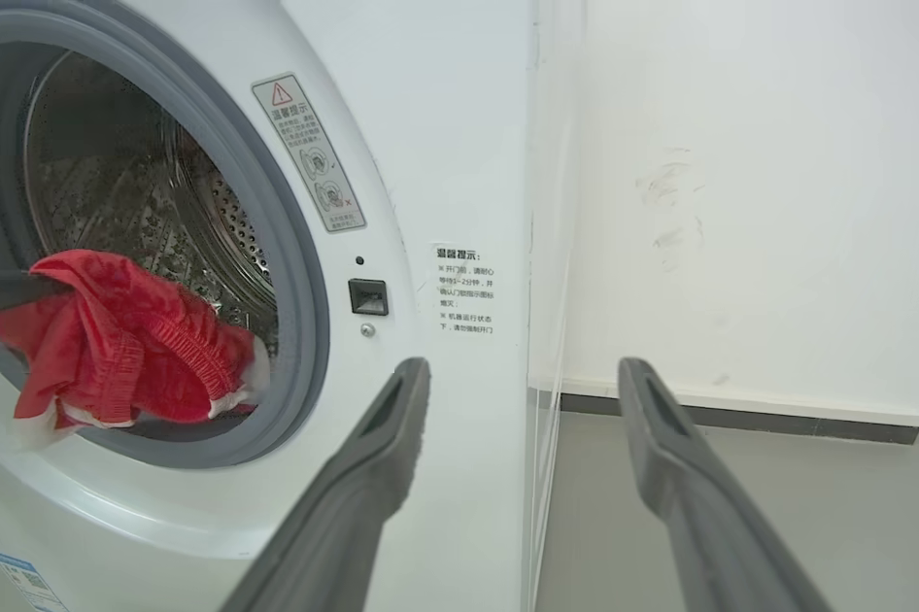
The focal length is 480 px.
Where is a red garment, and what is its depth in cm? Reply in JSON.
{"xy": [127, 346], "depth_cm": 33.0}
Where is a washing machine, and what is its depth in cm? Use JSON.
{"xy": [309, 149], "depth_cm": 25.4}
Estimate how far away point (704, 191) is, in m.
0.792
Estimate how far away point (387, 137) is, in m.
0.225
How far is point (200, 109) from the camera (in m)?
0.253
